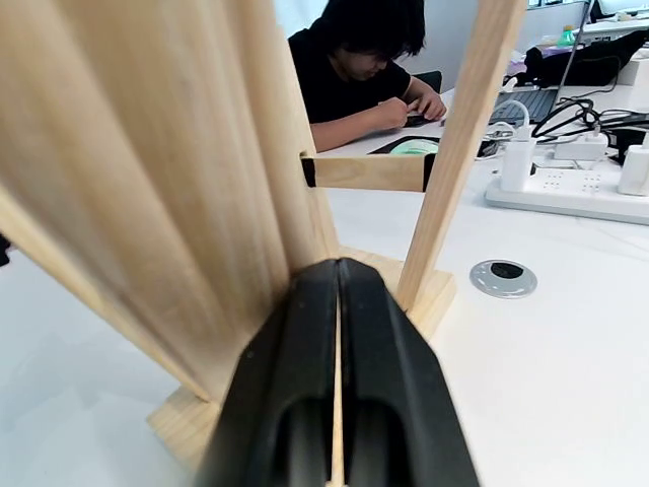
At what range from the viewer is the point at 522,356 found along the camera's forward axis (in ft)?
0.76

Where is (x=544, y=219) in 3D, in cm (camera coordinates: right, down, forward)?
(26.0, -4.6, 37.8)

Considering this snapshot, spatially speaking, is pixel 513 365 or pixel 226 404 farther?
pixel 513 365

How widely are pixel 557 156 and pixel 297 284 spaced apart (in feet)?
2.04

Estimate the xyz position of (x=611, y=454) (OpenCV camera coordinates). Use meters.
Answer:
(0.160, 0.112, 0.171)

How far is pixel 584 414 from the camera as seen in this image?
19.2 centimetres

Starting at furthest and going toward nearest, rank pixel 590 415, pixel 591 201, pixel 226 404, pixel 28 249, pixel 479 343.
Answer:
pixel 591 201 → pixel 479 343 → pixel 590 415 → pixel 28 249 → pixel 226 404

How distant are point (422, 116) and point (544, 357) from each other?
2.675ft

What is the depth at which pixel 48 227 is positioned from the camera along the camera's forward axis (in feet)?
0.25

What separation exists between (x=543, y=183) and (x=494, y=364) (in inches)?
11.48

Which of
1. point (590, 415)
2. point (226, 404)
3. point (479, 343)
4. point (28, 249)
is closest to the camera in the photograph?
point (226, 404)

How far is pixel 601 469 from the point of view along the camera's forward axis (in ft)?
0.55

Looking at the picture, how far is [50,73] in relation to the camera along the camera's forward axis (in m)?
0.06

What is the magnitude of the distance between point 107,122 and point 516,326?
11.41 inches

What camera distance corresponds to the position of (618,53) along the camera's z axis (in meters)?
0.84

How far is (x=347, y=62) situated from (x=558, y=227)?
2.396 feet

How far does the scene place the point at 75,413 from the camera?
25.9cm

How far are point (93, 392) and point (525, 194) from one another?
0.52m

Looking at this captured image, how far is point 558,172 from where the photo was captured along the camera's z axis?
0.42m

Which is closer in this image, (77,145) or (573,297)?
(77,145)

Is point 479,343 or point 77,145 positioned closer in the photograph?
point 77,145

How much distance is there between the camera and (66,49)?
0.06m

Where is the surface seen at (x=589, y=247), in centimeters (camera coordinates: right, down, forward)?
(27.0, -1.1, 32.1)
